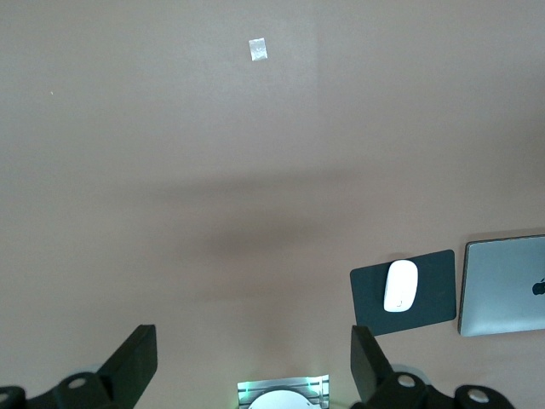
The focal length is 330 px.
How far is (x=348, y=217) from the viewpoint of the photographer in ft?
1.965

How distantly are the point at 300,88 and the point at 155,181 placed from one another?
0.940 feet

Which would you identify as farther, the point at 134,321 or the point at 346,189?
the point at 134,321

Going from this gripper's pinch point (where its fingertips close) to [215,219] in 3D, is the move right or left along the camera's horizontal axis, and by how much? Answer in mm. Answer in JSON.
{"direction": "left", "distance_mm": 95}

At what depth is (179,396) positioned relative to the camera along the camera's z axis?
0.696 m

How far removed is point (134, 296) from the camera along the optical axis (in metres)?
0.622

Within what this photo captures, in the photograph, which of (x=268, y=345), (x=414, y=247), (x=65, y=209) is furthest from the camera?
(x=268, y=345)

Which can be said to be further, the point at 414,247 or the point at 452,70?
the point at 414,247

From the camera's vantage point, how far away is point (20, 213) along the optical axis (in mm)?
565

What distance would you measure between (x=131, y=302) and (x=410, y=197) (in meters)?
0.555

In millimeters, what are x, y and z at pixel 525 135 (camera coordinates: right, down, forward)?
(438, -126, 572)

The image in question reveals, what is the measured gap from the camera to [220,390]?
0.697 metres

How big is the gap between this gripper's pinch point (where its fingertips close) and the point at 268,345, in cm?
55.1

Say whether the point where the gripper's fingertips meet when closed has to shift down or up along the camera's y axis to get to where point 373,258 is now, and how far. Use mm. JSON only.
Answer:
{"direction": "down", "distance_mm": 33}

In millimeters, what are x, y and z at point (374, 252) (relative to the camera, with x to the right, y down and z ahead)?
(187, 84, 622)

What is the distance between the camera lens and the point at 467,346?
69.7 centimetres

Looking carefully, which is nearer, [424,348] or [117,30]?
[117,30]

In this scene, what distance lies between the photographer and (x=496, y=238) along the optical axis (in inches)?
24.67

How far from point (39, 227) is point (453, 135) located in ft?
2.424

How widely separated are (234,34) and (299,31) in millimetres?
100

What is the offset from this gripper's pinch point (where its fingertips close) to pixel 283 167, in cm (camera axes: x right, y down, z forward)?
(2.5, -13.2, 40.2)

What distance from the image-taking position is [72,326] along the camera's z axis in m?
0.634

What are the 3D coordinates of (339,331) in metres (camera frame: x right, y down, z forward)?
(0.131, 0.252, 0.670)

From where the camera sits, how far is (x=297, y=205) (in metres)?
0.587

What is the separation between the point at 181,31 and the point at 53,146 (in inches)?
11.09

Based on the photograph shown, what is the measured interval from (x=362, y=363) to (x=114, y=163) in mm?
536

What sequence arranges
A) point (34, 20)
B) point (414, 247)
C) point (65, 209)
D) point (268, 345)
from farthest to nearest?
point (268, 345) > point (414, 247) > point (65, 209) > point (34, 20)
